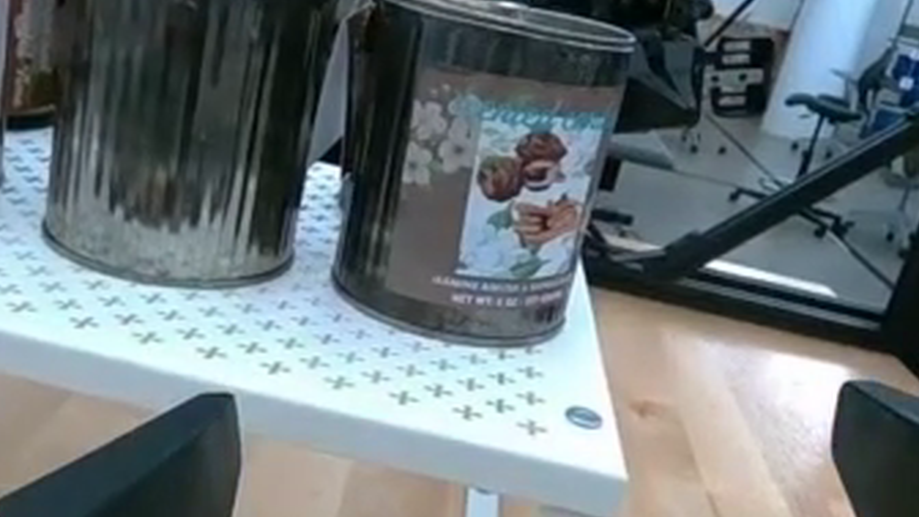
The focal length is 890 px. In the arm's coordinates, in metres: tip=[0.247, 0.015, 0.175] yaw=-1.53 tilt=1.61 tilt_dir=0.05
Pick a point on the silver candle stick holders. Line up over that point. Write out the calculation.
Silver candle stick holders: pixel (195, 88)
Spot straight below the gripper: below the image
Error right in the image ≈ -0.079 m
Error up in the image ≈ 0.131 m
Image right, in the arm's axes = (cos(yaw), sin(yaw)) = (cos(-1.53), sin(-1.53)) = (0.041, -0.999)
Image up, in the arm's axes = (-sin(yaw), cos(yaw)) = (0.999, 0.041)
Move = error right * image right + error up * image up = -0.079 * (0.041, -0.999) + 0.131 * (0.999, 0.041) = (0.128, 0.084) m
New position = tip + move = (0.247, 0.015) + (0.128, 0.084) = (0.375, 0.099) m
Length of the move = sqrt(0.128^2 + 0.084^2) = 0.153 m
Lined up before the move (within 0.02 m)? 0.153 >= 0.02, so no
